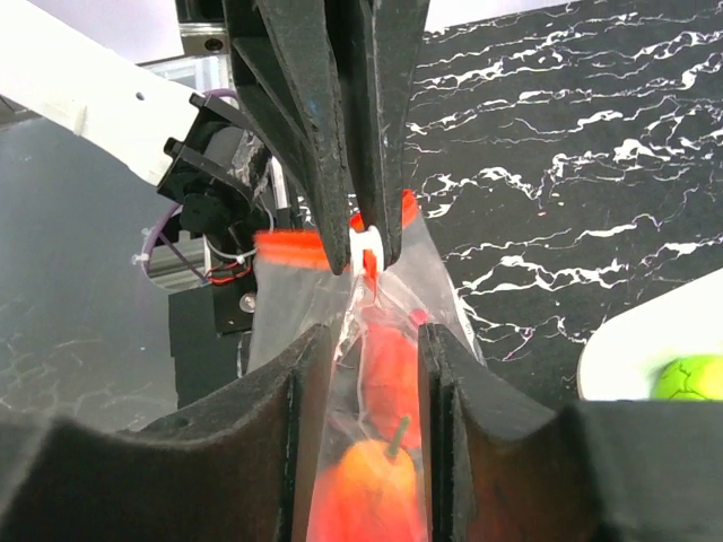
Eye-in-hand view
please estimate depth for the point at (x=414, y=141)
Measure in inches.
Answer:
Roughly 21.1 in.
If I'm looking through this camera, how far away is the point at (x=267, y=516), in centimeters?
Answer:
Roughly 8.2 cm.
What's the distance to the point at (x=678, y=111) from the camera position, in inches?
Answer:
Roughly 20.3 in.
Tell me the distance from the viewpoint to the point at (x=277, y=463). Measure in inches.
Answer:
Roughly 3.5 in.
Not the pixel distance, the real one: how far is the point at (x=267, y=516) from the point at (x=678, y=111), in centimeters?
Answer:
Roughly 60.9 cm.
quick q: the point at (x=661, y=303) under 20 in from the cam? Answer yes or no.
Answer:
Yes.
